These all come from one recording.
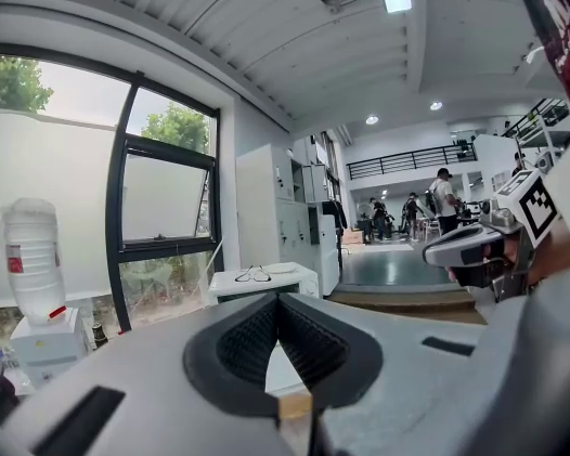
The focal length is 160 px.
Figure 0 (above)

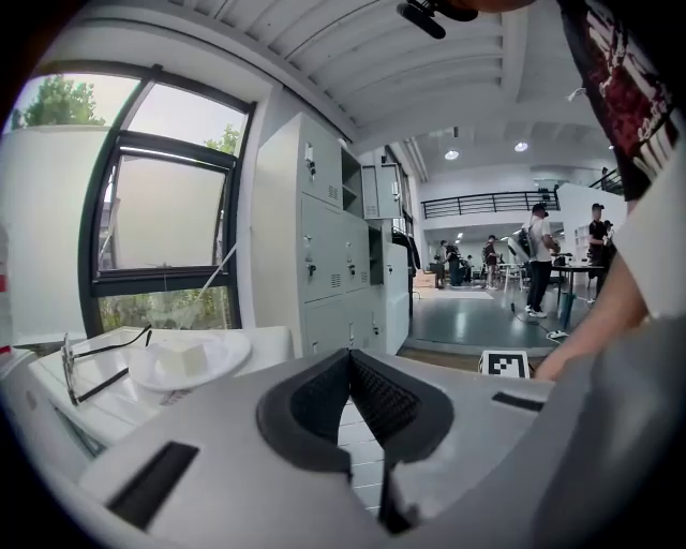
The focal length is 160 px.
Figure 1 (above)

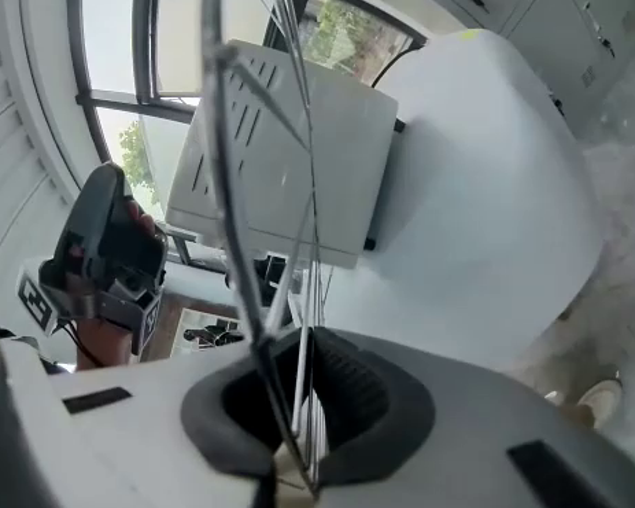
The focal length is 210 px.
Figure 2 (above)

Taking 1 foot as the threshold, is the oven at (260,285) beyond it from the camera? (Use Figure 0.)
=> yes
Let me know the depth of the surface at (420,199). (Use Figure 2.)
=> 0.7 feet
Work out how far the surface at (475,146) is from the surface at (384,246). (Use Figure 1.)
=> 21.1 feet
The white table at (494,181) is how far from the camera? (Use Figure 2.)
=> 0.4 feet
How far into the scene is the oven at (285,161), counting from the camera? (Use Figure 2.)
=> 0.7 feet
